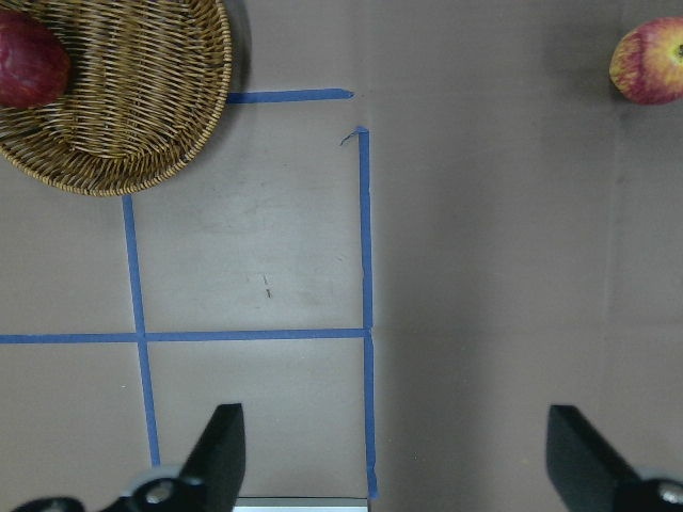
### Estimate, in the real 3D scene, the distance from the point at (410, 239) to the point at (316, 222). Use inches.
around 3.7 inches

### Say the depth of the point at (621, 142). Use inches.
around 18.3 inches

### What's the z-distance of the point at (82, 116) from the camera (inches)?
around 18.5 inches

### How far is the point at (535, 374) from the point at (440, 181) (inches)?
around 8.8 inches

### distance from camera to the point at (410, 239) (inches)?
around 19.3 inches

